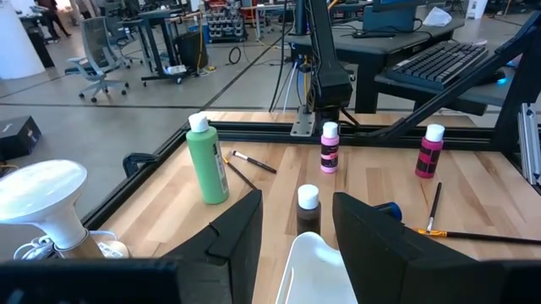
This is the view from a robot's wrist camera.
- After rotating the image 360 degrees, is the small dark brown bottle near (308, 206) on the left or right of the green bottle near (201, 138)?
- Right.
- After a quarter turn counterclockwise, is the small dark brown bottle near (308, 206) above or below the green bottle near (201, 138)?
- Above.
